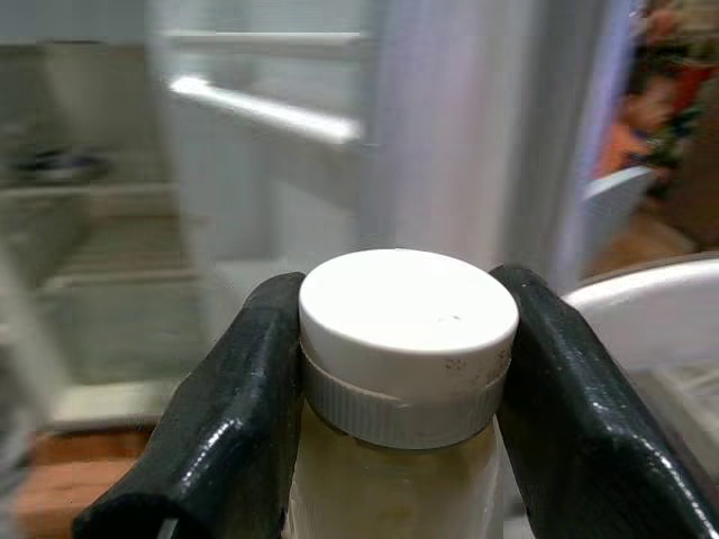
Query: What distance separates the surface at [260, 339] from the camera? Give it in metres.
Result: 0.068m
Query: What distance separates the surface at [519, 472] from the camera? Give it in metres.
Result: 0.074m
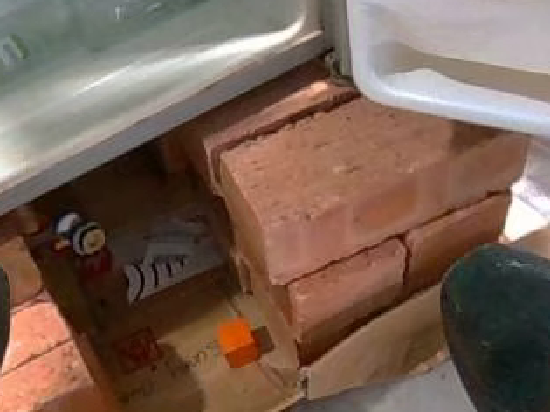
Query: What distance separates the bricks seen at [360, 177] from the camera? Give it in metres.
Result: 0.517m
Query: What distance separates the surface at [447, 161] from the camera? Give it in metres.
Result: 0.523m
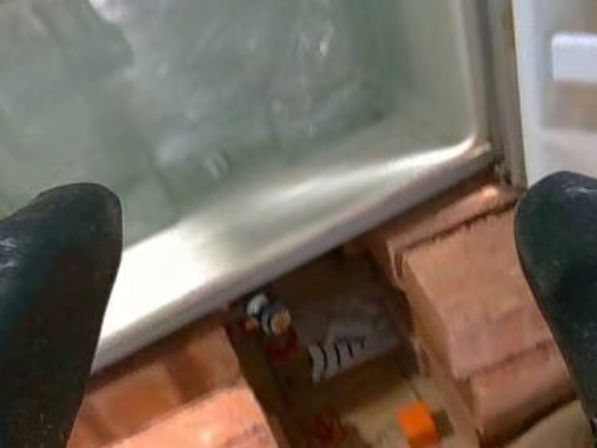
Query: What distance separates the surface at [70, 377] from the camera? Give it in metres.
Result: 0.081m
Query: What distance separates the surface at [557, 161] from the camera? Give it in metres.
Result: 0.385m
